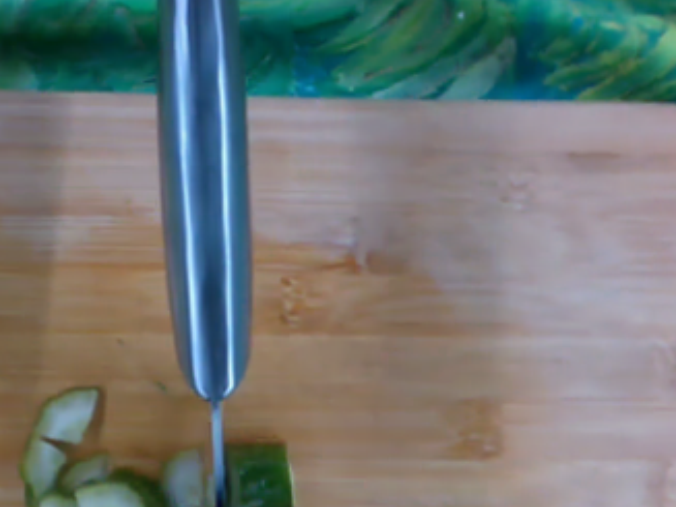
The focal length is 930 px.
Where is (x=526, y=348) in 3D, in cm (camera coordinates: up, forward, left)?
(-3.2, 32.4, -6.3)

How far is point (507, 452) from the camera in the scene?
1.061 ft

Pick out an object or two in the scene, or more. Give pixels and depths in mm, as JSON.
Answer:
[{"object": "cucumber", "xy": [261, 476], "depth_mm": 296}, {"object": "wooden cutting board", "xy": [495, 274], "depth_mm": 321}, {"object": "shreds", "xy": [69, 491], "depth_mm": 294}, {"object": "knife", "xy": [205, 147], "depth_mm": 161}]

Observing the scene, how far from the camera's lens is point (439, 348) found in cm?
31.8

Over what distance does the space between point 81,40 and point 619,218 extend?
188mm

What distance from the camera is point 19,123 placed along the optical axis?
295 mm

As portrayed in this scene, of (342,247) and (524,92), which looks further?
(524,92)

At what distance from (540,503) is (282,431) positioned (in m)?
0.092

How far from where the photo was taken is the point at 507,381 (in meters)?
0.323

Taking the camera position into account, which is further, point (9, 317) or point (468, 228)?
point (468, 228)

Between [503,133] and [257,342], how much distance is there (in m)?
0.108

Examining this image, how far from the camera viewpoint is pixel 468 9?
32.3 cm

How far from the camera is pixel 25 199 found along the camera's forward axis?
0.295m

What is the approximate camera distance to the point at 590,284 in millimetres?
327

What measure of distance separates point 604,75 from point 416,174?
7.7 cm

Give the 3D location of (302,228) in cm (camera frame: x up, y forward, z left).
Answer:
(0.8, 31.0, 1.2)

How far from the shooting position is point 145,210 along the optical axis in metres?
0.301
